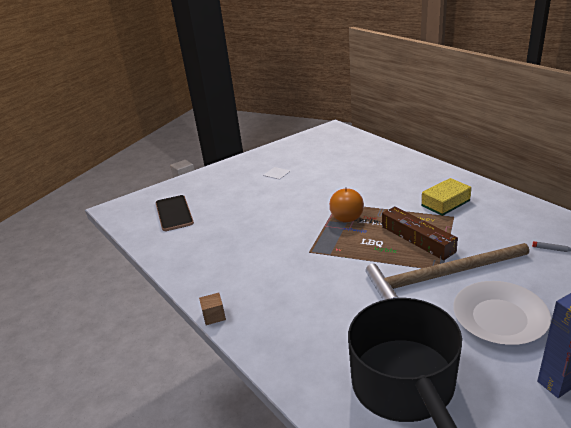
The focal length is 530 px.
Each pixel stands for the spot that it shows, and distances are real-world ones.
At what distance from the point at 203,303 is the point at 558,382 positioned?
60.6 centimetres

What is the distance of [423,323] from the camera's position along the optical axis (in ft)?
2.768

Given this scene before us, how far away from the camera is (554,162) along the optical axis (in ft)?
4.120

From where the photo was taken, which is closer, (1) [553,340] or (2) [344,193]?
(1) [553,340]

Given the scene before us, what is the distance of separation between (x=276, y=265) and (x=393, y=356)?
349 millimetres

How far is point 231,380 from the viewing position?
73.14 inches

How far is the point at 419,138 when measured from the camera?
1612mm

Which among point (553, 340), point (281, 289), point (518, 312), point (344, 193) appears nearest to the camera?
point (553, 340)

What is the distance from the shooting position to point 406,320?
85.5 centimetres

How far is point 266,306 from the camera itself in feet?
3.283

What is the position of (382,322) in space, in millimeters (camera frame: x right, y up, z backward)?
(161, -180, -857)

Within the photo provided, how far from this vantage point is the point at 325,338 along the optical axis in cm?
91.0

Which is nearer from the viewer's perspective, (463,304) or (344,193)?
(463,304)

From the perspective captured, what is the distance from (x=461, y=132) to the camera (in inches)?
57.72

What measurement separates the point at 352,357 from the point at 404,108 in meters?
1.053

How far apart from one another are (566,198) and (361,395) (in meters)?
0.834

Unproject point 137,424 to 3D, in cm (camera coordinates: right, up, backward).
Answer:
(-47.5, -68.1, -174.8)
